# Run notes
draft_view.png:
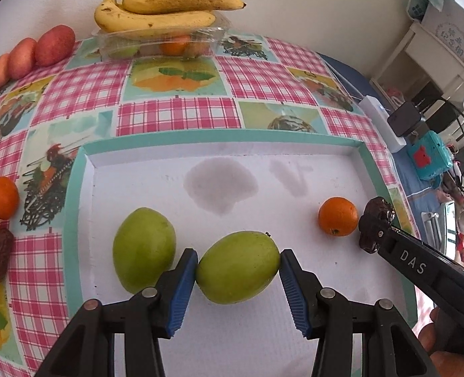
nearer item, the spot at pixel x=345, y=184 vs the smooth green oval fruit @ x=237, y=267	The smooth green oval fruit @ x=237, y=267.
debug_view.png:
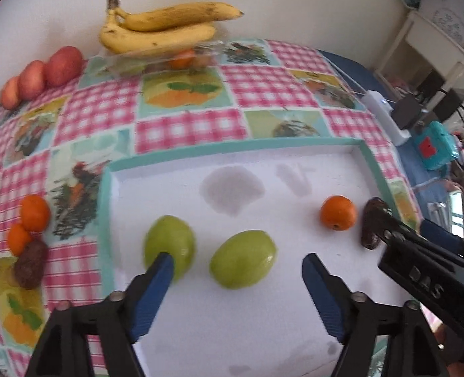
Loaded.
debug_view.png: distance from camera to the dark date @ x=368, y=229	17 cm.
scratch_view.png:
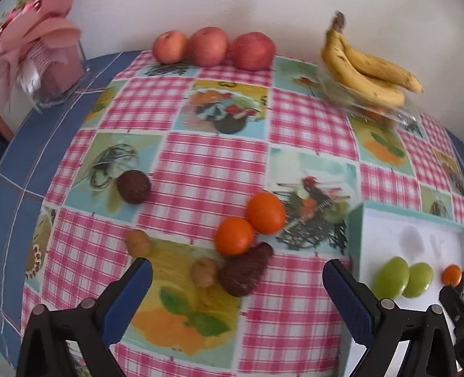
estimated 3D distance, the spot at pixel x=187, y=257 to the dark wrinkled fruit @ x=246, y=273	6 cm.
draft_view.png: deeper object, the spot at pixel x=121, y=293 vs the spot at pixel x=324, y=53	The spot at pixel x=324, y=53.
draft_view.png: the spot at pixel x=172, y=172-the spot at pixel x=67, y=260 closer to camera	The spot at pixel x=67, y=260.
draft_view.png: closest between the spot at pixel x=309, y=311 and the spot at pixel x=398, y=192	The spot at pixel x=309, y=311.
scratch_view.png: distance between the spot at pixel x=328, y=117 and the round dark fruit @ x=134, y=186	27 cm.
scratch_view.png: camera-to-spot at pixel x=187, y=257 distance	18 cm.
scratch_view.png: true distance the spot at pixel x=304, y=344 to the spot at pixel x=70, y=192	32 cm.
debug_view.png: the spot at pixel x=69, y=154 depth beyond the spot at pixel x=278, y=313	4 cm.
